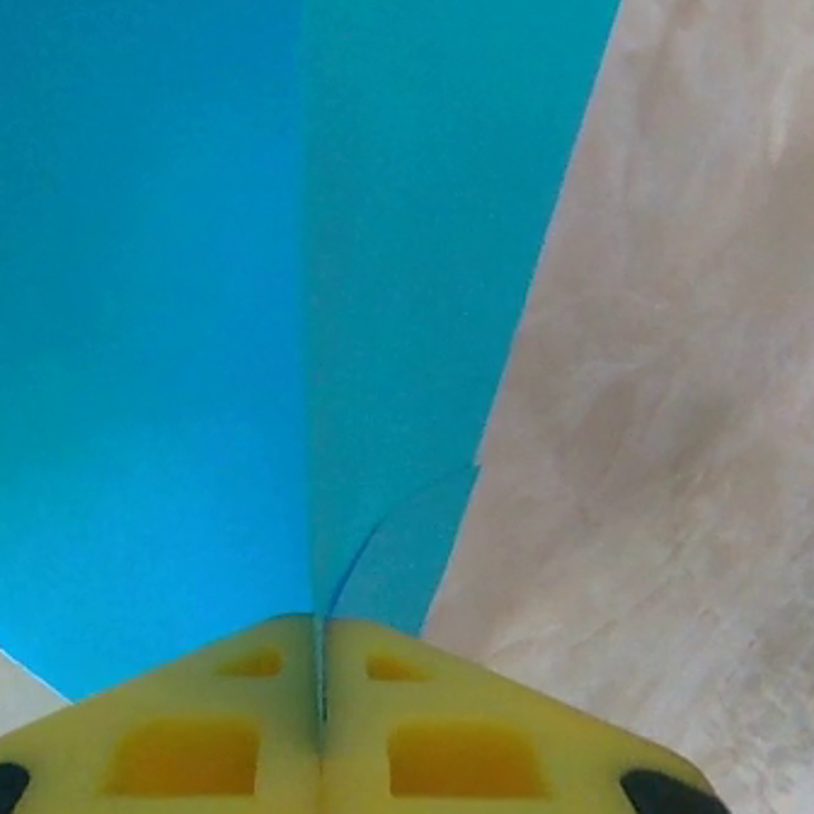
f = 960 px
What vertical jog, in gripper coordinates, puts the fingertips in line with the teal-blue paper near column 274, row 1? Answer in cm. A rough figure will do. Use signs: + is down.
-6
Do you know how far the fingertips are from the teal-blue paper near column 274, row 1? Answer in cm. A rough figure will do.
7
